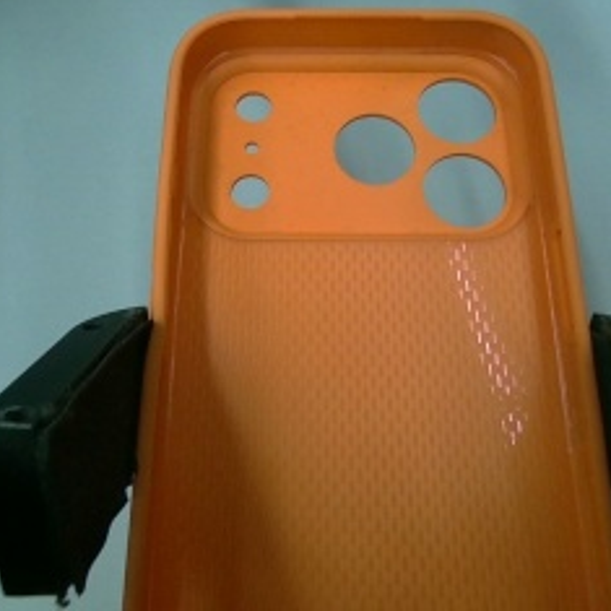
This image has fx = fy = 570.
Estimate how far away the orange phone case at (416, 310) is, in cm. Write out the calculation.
Actual size: about 6.6 cm
Edges: (154, 310), (583, 310)
Apparent size = 583 - 154 = 429 px
Distance from the camera = focal length * actual size / apparent size = 570 * 6.6 / 429 = 8.8 cm
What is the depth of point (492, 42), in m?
0.10
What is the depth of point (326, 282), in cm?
9.3
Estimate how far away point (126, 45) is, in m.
0.22
